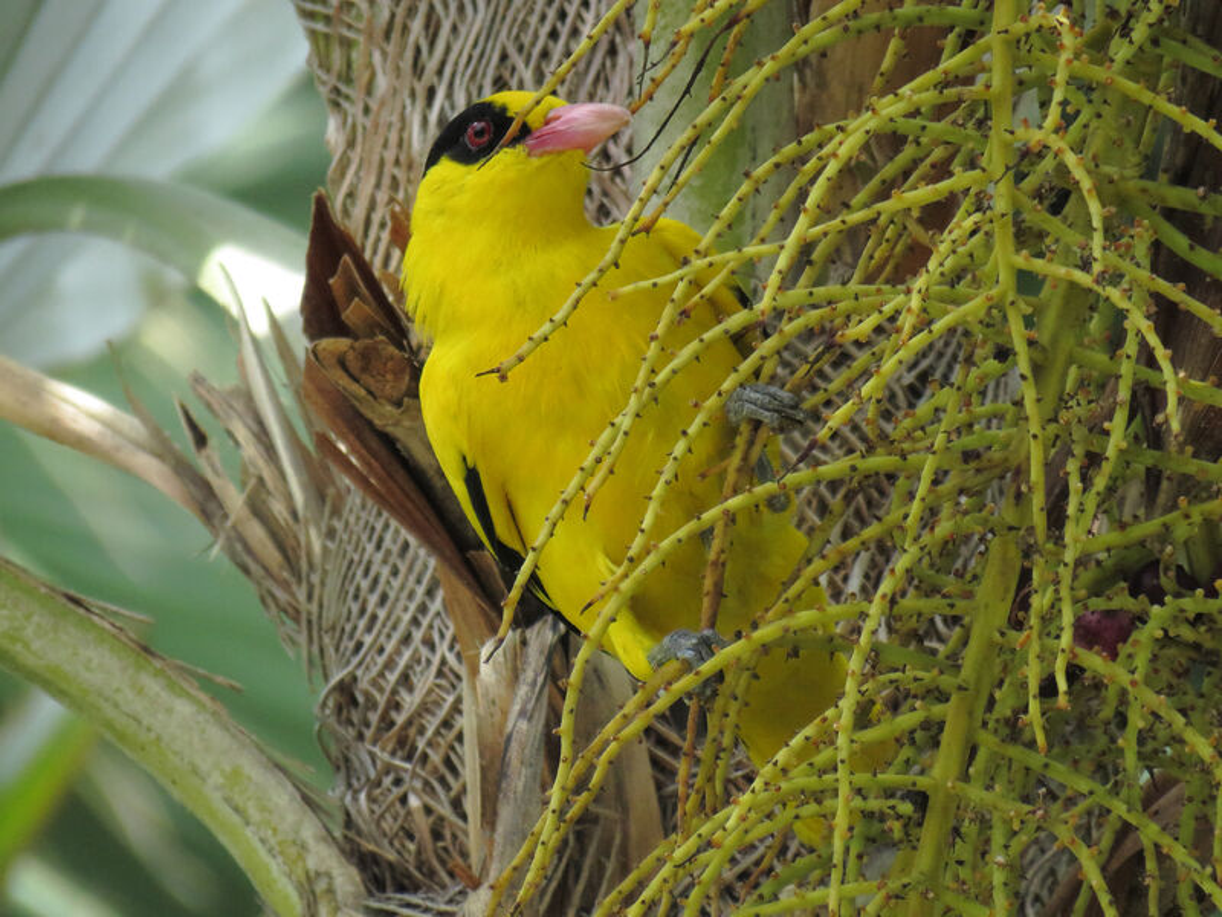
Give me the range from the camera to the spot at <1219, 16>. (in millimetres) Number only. 443
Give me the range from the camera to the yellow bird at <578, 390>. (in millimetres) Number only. 576
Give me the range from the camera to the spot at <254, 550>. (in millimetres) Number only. 764
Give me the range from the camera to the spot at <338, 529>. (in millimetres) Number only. 743
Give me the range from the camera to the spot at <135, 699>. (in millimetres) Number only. 685
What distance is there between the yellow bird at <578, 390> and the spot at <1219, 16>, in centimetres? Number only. 20
